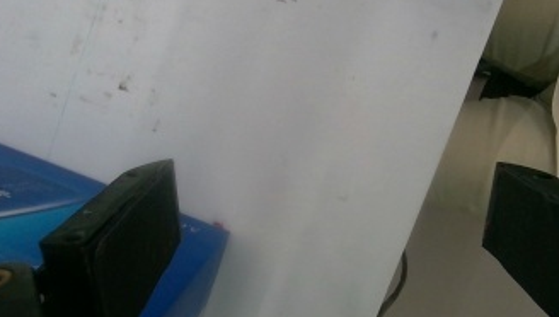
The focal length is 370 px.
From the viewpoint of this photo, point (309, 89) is 11.3in away.
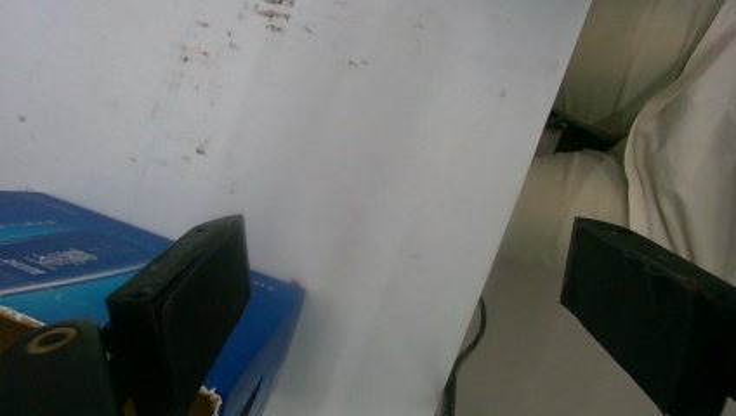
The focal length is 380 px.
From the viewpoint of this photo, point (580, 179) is 16.4in away.
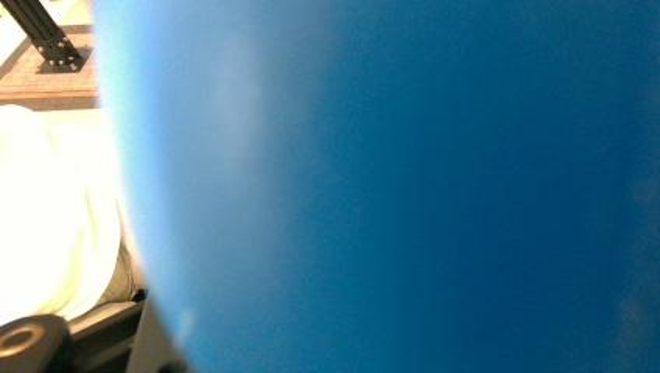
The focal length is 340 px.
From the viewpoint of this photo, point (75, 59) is 50.4in away.
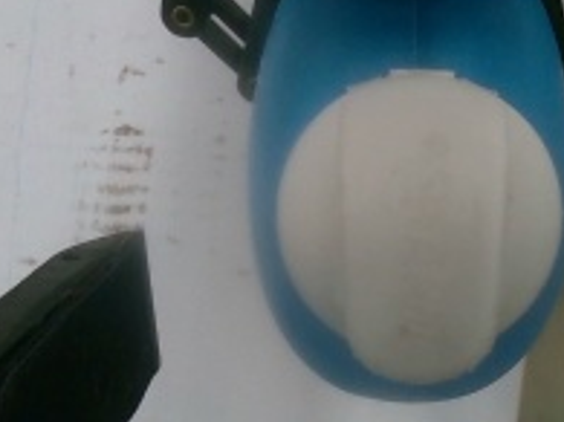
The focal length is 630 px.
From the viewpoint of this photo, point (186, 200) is 14.4in away.
